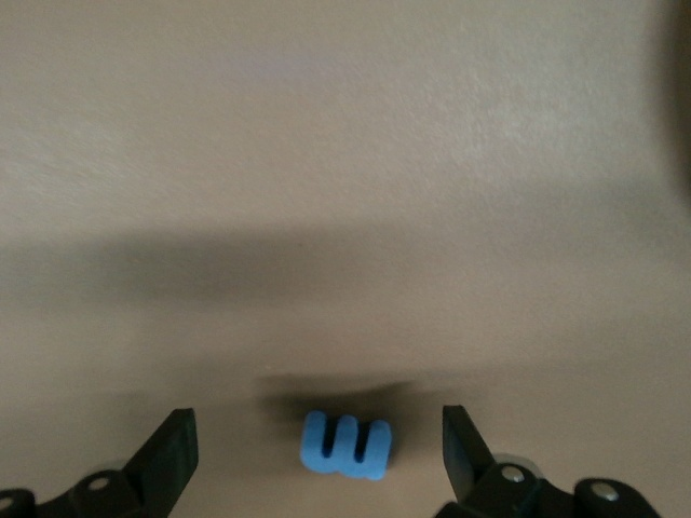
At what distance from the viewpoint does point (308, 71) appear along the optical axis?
0.156m

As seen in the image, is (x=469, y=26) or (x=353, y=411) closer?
(x=469, y=26)

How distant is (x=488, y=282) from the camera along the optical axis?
6.58 inches

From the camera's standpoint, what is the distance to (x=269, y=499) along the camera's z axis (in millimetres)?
184

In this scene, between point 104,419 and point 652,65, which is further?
point 104,419

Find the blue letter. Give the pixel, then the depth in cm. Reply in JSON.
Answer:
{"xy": [347, 445], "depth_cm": 17.0}

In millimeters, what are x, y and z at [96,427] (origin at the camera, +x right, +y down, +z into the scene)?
(-109, 73, 180)

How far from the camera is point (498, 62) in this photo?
15.4cm

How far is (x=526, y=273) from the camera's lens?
0.166m

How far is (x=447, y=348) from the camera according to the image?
0.172 m

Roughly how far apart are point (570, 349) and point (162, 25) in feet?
0.668

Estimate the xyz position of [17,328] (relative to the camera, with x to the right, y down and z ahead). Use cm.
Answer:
(-13.8, 2.8, 17.3)

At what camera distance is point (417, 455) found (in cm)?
17.9

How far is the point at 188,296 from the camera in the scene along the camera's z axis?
6.69 inches

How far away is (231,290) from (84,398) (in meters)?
0.081

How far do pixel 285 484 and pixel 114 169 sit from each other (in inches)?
5.89

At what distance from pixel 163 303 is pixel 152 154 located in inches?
2.34
